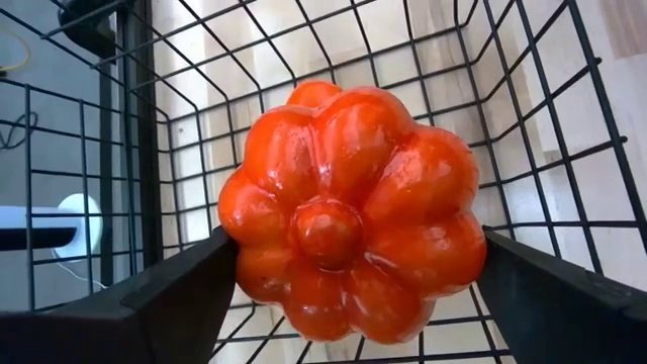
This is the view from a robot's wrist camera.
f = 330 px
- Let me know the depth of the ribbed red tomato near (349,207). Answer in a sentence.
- Measured from the camera, the ribbed red tomato near (349,207) is 8.6 centimetres away.
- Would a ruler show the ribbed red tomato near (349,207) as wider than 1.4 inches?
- yes
